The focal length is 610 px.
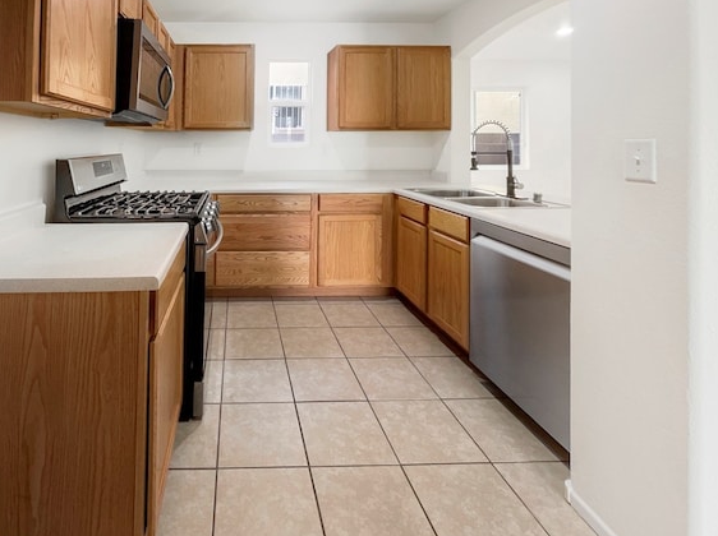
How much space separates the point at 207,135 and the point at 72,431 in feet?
13.7

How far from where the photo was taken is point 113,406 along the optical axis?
1447 mm

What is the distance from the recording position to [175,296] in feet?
6.76

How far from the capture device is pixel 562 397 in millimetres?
2128

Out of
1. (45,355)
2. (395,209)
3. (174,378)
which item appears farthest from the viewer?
(395,209)

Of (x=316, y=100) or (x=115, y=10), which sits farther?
(x=316, y=100)

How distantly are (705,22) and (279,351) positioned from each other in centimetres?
269

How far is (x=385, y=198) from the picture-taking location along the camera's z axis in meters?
4.77

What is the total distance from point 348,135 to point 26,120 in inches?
131

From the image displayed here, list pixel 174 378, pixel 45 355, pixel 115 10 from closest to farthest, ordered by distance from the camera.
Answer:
pixel 45 355
pixel 174 378
pixel 115 10

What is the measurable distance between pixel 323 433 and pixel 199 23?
4.05 m

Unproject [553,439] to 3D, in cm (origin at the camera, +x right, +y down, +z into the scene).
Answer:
(74, 65, 233)

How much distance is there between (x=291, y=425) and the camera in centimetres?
250

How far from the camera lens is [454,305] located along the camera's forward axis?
3.36 meters

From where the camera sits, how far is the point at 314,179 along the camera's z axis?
5.45 m

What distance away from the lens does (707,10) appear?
1.33m

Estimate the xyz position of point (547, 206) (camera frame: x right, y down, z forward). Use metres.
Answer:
(0.97, -0.32, 3.17)

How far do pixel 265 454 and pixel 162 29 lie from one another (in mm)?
3086

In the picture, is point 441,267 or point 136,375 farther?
point 441,267

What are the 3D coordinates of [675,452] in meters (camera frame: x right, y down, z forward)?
(0.73, 0.43, 1.43)

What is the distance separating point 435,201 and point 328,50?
2.32 meters

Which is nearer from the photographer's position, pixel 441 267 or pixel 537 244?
pixel 537 244

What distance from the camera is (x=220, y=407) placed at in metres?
2.68
